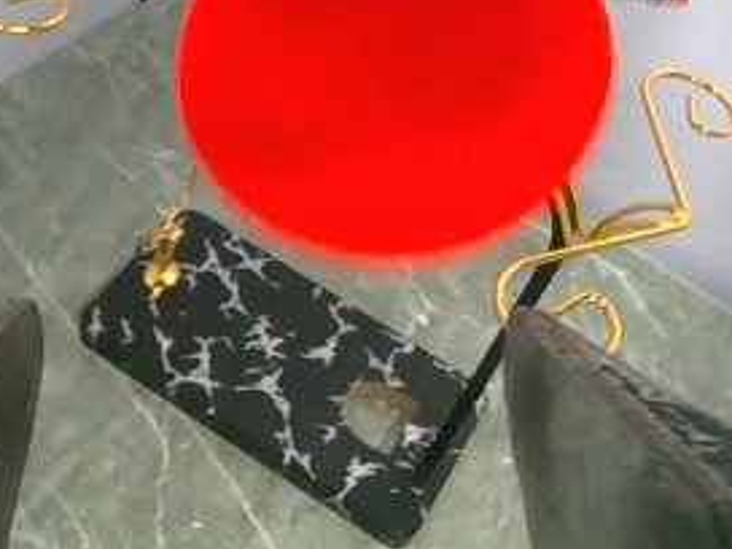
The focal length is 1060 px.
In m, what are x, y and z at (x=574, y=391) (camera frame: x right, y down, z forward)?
(0.022, 0.012, 0.114)

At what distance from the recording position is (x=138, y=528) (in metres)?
0.64

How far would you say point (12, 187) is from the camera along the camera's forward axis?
30.38 inches

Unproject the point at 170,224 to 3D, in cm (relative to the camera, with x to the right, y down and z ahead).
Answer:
(-13.9, -3.6, 74.3)

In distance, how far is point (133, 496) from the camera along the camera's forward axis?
0.65 m

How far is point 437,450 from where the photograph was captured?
70.3cm

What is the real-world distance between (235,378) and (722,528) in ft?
2.09

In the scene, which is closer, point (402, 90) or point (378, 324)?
point (402, 90)

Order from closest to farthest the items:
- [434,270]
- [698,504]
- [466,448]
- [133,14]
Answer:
[698,504] < [466,448] < [434,270] < [133,14]

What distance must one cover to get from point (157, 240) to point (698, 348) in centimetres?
44.0

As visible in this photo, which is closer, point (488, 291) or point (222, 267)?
point (222, 267)

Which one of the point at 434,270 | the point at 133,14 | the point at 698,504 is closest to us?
the point at 698,504

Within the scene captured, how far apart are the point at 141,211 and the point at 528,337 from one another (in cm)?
68.9

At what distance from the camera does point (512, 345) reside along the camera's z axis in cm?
14.4

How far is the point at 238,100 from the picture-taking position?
20.9 centimetres

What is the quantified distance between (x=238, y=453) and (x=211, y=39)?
0.52 meters

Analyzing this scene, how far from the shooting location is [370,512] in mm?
676

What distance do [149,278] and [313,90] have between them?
1.750 feet

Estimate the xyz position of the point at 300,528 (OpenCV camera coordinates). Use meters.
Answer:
(-0.043, 0.159, 0.674)

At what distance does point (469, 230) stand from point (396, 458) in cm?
50.4

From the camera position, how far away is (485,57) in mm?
207

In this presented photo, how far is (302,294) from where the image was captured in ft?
2.51
